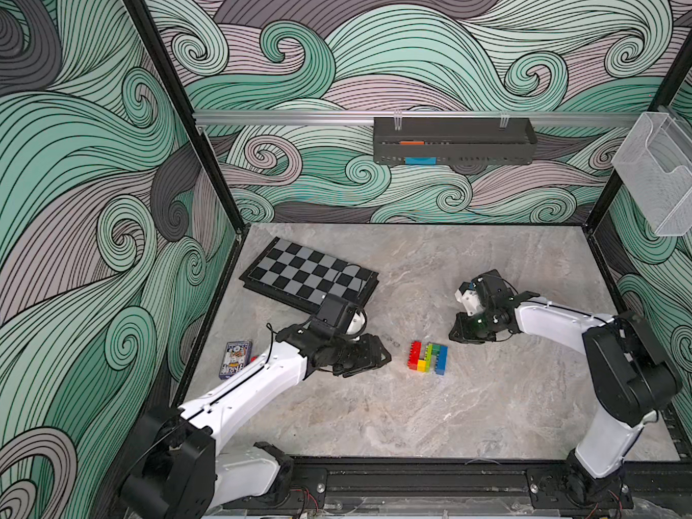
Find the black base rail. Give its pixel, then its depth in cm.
(327, 486), 75.2 cm
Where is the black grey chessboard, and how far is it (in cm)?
(295, 274), 106.4 cm
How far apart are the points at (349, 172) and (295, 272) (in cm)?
34.3
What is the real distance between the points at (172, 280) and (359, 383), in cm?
52.8
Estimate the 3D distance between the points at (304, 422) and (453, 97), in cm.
86.6
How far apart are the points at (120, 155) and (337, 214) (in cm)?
61.0
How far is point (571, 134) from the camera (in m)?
1.03
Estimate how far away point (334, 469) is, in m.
0.78
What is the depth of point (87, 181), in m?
0.67
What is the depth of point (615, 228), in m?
1.15
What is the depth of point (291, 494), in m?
0.73
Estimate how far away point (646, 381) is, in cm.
48.8
